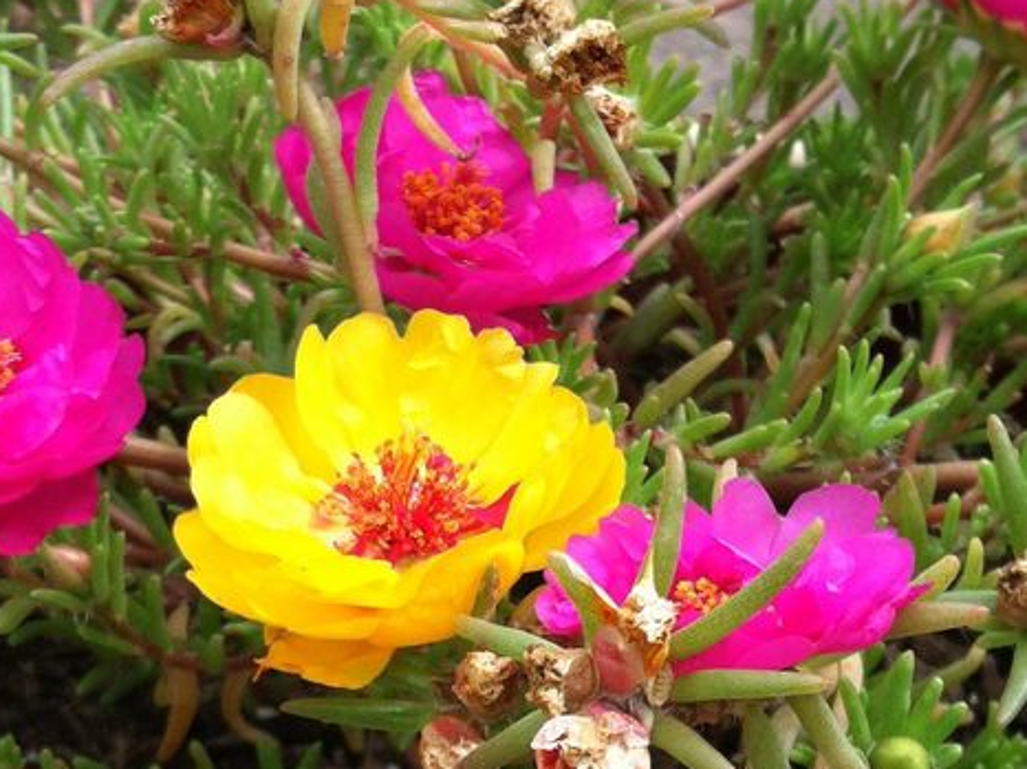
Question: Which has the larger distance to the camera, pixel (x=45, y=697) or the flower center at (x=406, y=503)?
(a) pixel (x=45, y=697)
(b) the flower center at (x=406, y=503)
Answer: a

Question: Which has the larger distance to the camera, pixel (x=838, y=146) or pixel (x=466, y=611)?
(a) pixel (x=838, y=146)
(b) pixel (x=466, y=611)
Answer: a

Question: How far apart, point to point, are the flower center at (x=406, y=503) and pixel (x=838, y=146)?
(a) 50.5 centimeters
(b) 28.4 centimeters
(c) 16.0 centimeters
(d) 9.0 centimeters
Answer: c

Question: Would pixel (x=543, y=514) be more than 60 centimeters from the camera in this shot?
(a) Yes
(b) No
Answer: b

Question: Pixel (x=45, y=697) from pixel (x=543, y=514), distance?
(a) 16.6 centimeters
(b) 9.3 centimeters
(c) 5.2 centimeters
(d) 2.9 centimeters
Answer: a

